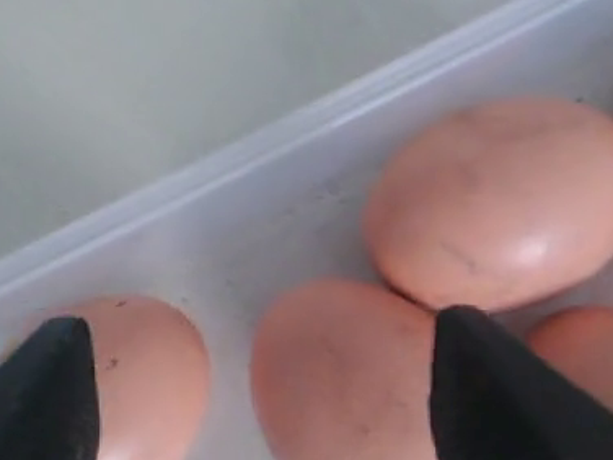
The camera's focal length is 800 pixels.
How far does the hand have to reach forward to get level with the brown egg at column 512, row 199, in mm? 37 mm.
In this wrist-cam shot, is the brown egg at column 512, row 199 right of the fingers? Yes.
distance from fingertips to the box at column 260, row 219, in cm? 8.4 cm.
